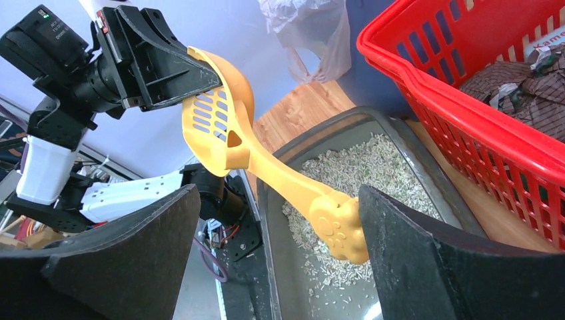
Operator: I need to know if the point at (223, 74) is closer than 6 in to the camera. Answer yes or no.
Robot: No.
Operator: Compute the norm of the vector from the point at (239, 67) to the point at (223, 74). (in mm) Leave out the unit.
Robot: 536
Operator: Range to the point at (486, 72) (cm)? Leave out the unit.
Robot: 30.9
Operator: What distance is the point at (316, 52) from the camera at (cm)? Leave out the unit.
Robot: 37.5
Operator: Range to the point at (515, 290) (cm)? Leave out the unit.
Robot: 5.3
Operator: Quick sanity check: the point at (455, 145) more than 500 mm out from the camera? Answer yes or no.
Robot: No.
